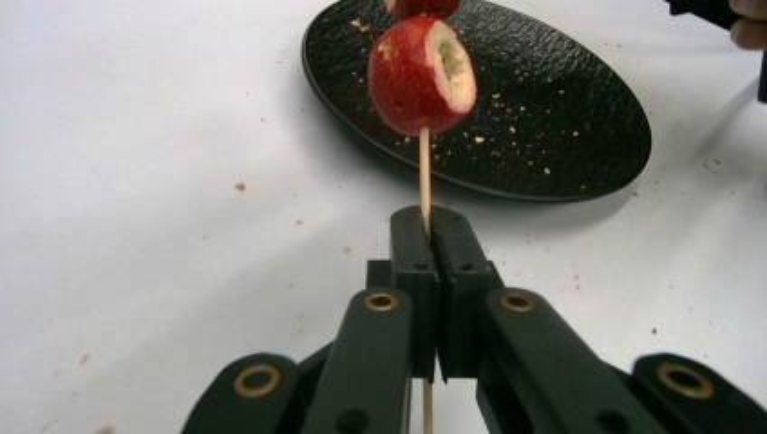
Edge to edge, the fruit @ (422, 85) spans 1in.
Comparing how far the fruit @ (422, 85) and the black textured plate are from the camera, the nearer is the fruit.
